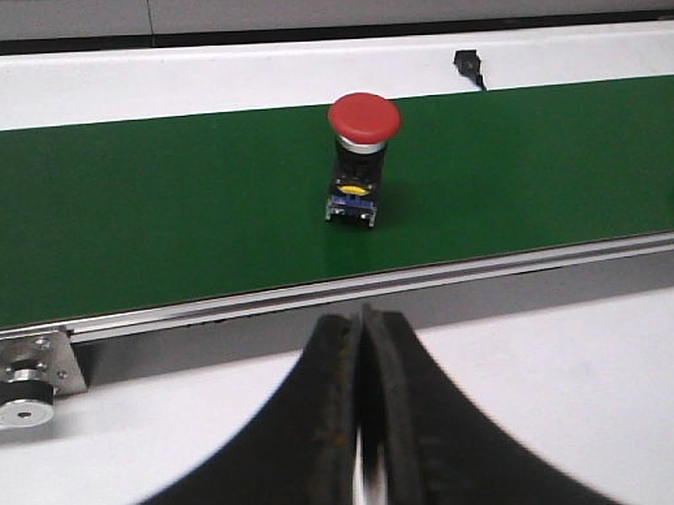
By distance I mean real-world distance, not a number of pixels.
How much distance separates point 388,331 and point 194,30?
541 mm

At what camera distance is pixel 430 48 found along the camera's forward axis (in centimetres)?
61.5

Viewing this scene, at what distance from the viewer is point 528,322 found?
1.411ft

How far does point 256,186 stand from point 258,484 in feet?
1.097

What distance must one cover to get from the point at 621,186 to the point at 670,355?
115mm

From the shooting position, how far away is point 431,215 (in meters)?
0.388

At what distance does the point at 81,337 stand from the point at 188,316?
0.053m

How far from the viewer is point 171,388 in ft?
1.264

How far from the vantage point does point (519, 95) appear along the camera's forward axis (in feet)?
1.528

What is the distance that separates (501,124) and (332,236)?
0.530 ft

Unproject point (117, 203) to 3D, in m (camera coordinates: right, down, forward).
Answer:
(-0.128, -0.029, 0.377)

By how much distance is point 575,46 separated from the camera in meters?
0.639

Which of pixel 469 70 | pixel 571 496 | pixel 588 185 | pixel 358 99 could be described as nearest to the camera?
pixel 571 496

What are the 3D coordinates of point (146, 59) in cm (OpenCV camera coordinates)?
(-17.1, -17.3, 57.0)

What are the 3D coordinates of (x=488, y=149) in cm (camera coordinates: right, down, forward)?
(10.3, -7.0, 42.8)

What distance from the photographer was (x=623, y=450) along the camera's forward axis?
1.242 feet

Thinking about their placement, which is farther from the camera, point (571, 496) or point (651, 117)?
point (651, 117)

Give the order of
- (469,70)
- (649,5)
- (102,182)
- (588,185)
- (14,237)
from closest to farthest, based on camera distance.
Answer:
(14,237), (102,182), (588,185), (469,70), (649,5)

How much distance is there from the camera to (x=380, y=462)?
0.093 meters

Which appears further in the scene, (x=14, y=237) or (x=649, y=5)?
(x=649, y=5)

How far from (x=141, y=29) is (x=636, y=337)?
48.0cm

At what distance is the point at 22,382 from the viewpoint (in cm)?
33.3

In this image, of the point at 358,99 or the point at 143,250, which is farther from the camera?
the point at 143,250
